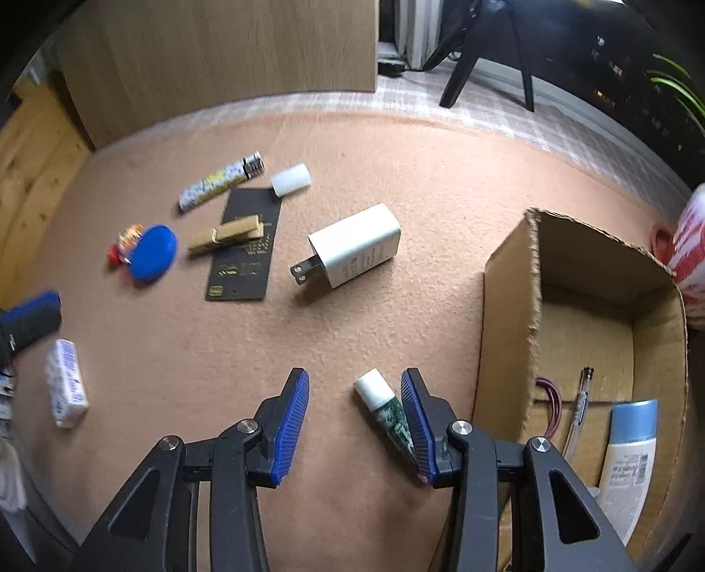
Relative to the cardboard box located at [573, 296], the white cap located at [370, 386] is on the left in the image.
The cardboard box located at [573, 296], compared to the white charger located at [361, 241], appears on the right side in the image.
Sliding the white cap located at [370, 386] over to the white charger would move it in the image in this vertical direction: up.
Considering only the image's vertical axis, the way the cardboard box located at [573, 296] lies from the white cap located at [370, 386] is up.
